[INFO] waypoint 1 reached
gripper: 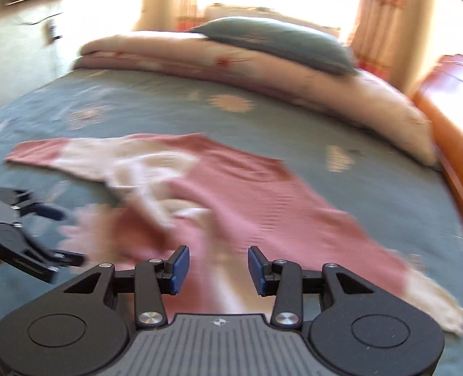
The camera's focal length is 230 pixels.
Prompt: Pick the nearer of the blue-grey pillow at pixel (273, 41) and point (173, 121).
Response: Point (173, 121)

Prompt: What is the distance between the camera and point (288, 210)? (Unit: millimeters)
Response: 396 mm

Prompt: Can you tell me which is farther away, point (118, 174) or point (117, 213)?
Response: Point (118, 174)

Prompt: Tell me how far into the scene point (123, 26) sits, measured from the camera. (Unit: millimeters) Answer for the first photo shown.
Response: 1692 mm

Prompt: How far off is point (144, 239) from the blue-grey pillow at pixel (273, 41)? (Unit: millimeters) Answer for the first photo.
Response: 818 mm

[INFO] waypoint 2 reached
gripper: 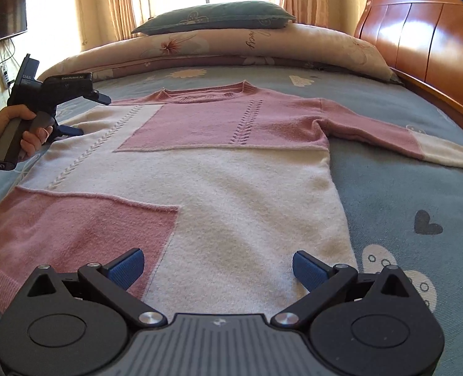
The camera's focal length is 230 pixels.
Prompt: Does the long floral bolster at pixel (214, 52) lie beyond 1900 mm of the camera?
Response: Nope

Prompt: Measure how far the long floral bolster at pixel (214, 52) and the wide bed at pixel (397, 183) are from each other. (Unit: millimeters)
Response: 819 mm

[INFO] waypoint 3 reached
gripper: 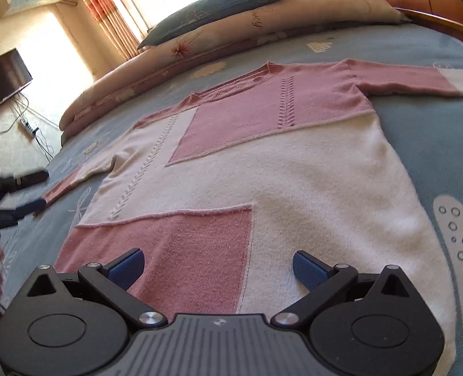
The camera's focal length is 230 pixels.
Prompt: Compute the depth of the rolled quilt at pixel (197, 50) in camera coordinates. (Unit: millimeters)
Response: 805 mm

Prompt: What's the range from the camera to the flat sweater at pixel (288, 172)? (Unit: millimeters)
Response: 208 mm

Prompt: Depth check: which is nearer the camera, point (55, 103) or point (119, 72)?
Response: Point (119, 72)

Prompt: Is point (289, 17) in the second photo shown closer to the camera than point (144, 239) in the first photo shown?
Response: Nope

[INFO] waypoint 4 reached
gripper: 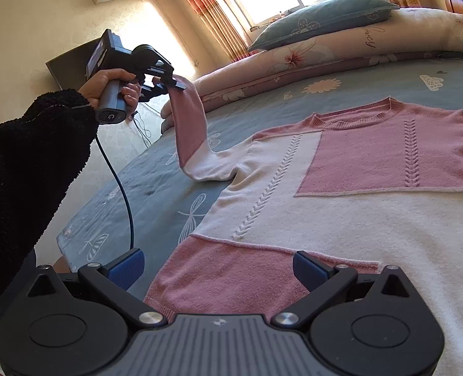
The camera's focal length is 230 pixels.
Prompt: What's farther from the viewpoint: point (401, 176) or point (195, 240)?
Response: Point (195, 240)

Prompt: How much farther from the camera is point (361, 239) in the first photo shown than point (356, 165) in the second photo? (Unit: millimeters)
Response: 121 mm

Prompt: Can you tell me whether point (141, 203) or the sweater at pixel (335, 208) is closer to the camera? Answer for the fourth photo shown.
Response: The sweater at pixel (335, 208)

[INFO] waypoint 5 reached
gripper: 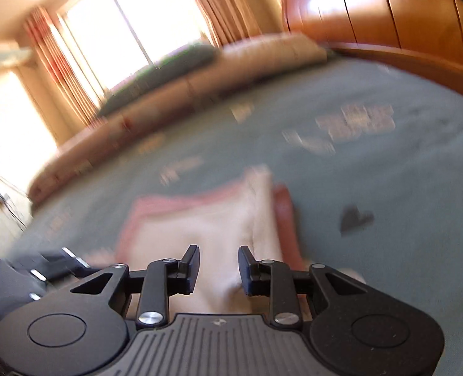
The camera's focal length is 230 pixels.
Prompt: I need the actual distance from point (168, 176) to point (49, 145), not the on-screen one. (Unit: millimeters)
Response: 2451 mm

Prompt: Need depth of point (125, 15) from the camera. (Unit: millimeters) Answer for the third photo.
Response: 1834 mm

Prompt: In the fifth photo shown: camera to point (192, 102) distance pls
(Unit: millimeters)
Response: 905 mm

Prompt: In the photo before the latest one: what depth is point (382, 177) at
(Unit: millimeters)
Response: 262 mm

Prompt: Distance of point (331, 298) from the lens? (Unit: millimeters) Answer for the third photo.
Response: 66 mm

